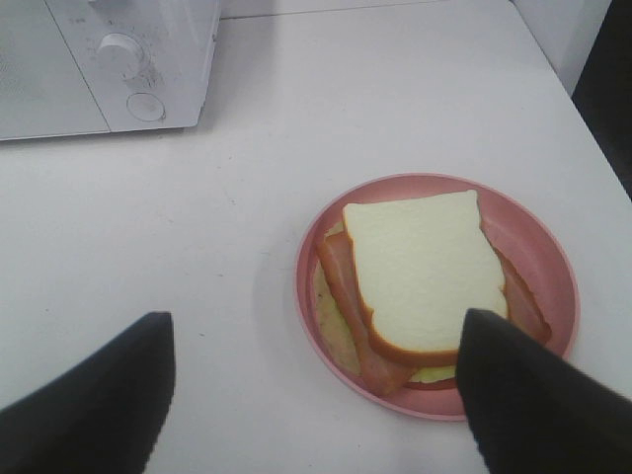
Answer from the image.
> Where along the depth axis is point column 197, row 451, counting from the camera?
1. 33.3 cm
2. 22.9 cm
1
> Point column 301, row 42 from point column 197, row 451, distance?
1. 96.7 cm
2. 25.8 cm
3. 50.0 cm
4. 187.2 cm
3
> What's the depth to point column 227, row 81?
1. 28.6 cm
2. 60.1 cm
2
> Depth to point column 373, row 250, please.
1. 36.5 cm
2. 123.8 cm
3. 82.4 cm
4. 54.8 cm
1
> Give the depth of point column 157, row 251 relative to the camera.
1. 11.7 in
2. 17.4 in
2
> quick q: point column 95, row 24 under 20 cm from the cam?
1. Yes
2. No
2
